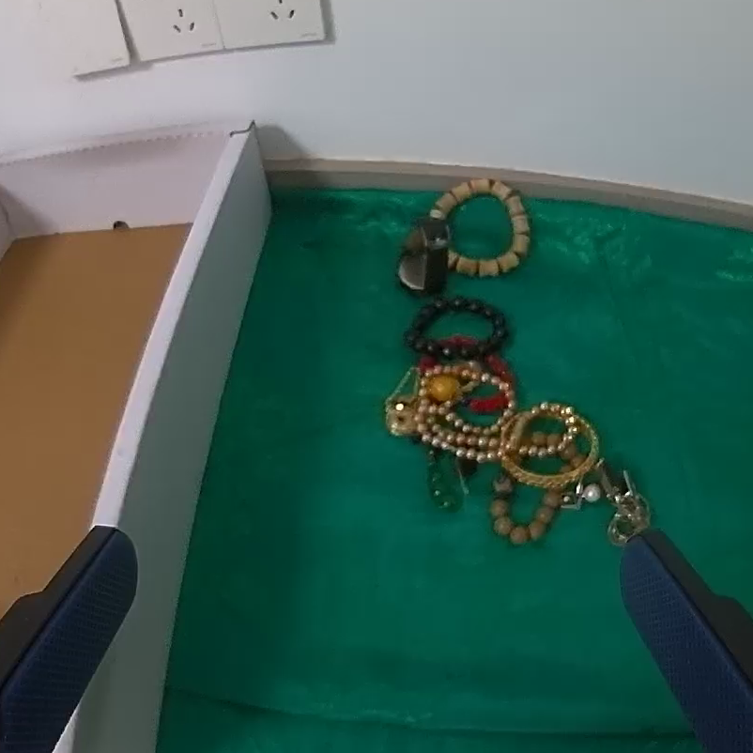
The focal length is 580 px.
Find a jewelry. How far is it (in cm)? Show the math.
Location: (451, 350)
Edge pixels: (408, 329), (509, 329)
Size in pixels = 509 - 408 = 101 px
Real size ≈ 7.7 cm
Depth = focal length * real size / size in pixels = 580 * 7.7 / 101 = 44.2 cm
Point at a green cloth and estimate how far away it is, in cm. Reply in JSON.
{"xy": [382, 676], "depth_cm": 30.5}
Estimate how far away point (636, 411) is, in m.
0.397
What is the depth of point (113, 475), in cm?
27.5
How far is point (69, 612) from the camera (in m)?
0.079
